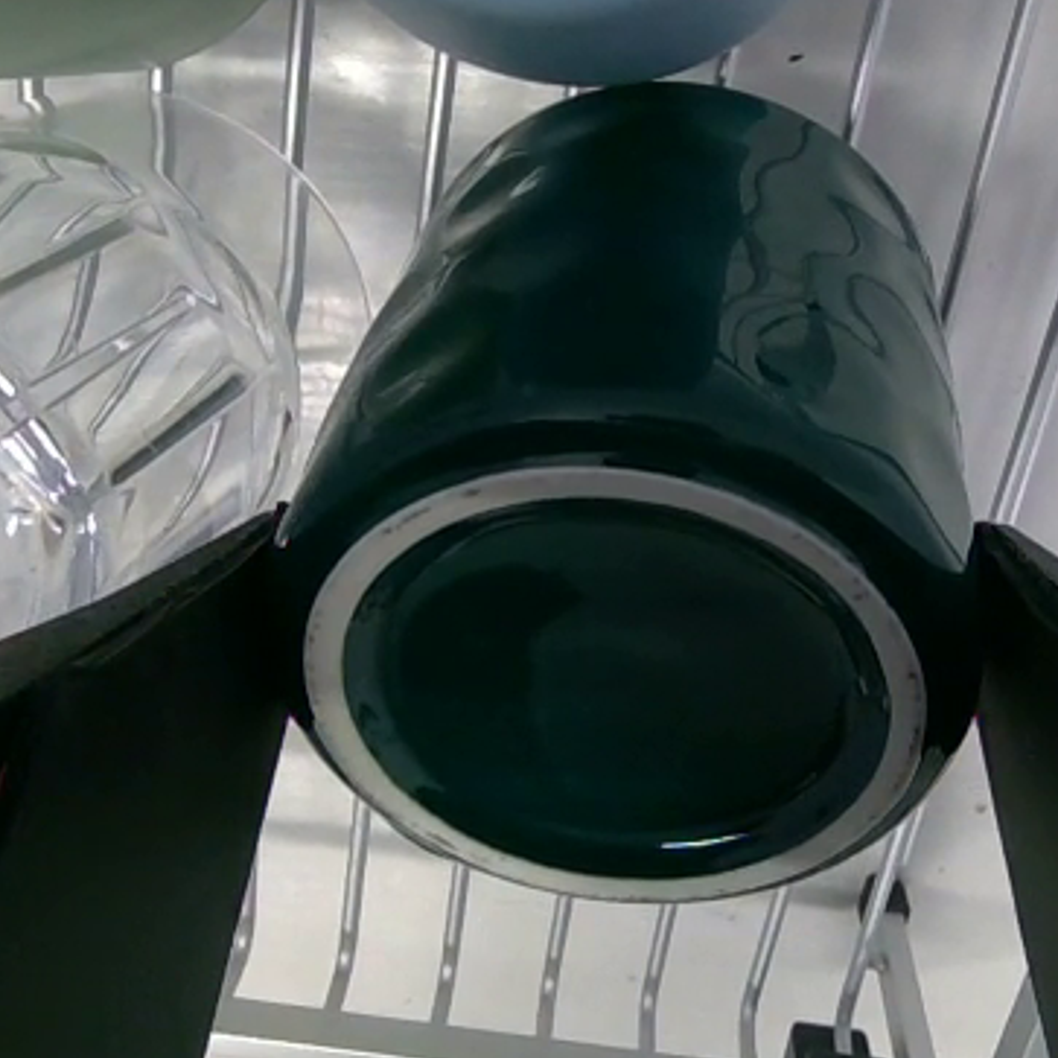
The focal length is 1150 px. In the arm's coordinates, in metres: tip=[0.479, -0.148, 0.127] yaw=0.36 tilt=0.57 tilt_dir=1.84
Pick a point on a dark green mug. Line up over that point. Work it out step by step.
Dark green mug: pixel (625, 531)
Where the gripper would land: (638, 542)
Error right in the picture ≈ -0.001 m
Error up in the picture ≈ 0.019 m
Picture right, in the arm's axes = (cos(yaw), sin(yaw)) = (cos(0.36), sin(0.36)) = (0.936, 0.352)
Picture up, in the arm's axes = (-sin(yaw), cos(yaw)) = (-0.352, 0.936)
Move = error right × picture right + error up × picture up = -0.001 × (0.936, 0.352) + 0.019 × (-0.352, 0.936) = (-0.008, 0.017) m
Goal = tip + move = (0.479, -0.148) + (-0.008, 0.017) = (0.471, -0.131) m
Length of the move = √((-0.008)² + 0.017²) = 0.019 m
Already lined up (within 0.02 m)? 0.019 < 0.02, so yes
